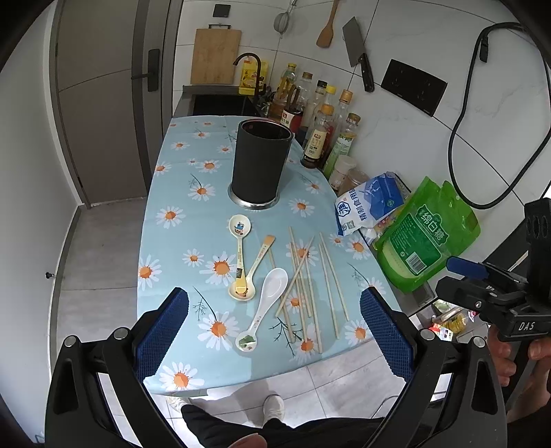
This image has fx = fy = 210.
The physical width of the tall black utensil holder comes out to 9.8 cm.
Along the camera's viewing axis, the daisy tablecloth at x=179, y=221 is 39.1 cm out.
Between the blue-white bag at x=370, y=203 and the green bag at x=427, y=234, the one that comes first in depth is the green bag.
Going straight from the tall black utensil holder at x=260, y=162 to the blue-white bag at x=370, y=203 covers 26.0 cm.
